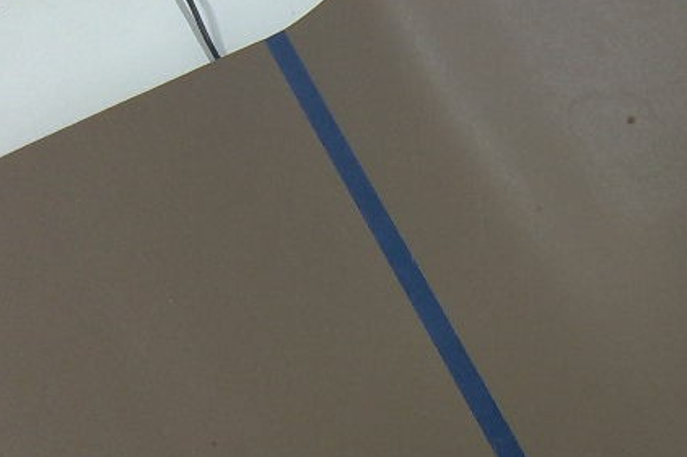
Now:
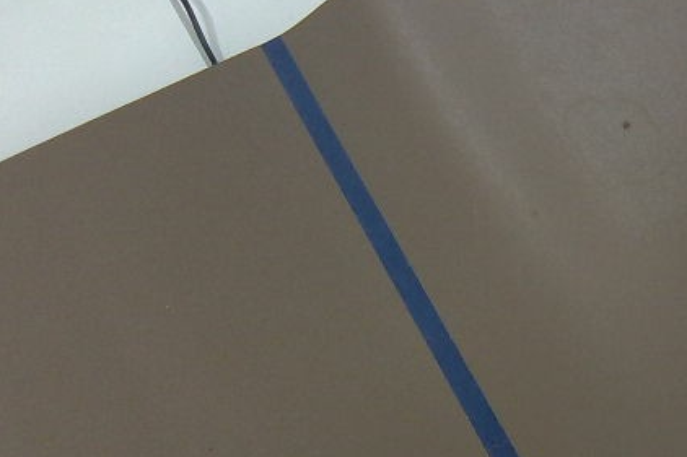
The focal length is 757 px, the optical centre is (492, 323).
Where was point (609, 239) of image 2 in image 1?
[613, 234]
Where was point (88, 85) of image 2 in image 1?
[90, 80]
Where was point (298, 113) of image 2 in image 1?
[302, 107]
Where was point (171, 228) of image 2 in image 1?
[174, 222]
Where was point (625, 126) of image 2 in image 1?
[630, 121]
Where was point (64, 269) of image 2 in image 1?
[66, 262]
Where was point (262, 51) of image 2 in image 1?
[265, 46]
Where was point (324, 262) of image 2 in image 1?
[328, 256]
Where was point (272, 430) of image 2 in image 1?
[275, 424]
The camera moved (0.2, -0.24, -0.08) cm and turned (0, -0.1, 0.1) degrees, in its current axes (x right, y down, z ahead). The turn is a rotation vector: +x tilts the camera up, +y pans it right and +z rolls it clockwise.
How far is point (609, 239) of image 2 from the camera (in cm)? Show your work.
Match in image 1: (613, 234)
Lens distortion: small
Without the rotation = (613, 234) rotated by (0, 0.1, -0.1) degrees = (614, 234)
Shift in x = 614 − 609 = 5 px, too small to triangulate
Estimated depth ≈ 32.6 cm
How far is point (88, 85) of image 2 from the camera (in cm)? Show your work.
Match in image 1: (90, 80)
Lens distortion: small
Without the rotation = (90, 80) rotated by (0, 0.1, -0.1) degrees = (91, 81)
Shift in y = 81 − 85 = -4 px, too small to triangulate
Estimated depth ≈ 45.5 cm
